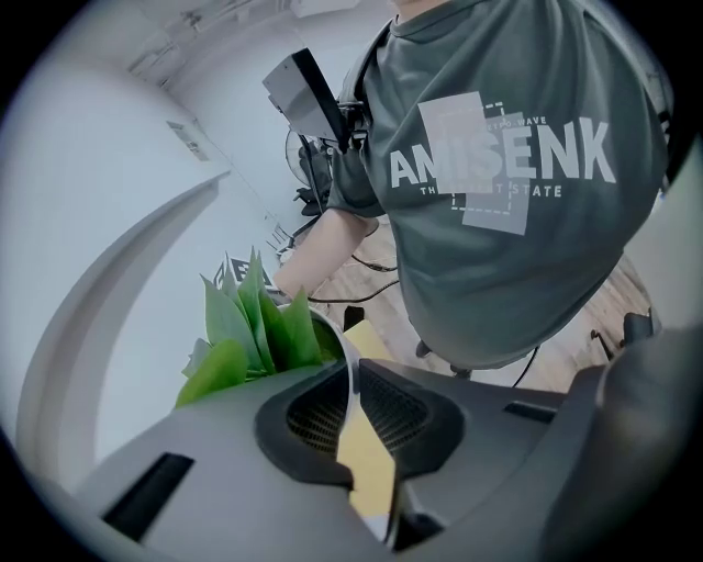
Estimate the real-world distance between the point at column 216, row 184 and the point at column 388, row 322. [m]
2.31 metres
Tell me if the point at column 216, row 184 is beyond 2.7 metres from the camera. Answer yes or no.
no
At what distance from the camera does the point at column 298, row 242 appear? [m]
2.66 metres
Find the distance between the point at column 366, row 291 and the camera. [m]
1.57 metres
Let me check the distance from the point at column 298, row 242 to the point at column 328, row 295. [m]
1.40 metres
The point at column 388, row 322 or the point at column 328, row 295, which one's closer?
the point at column 388, row 322
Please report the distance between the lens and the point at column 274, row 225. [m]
2.29 metres
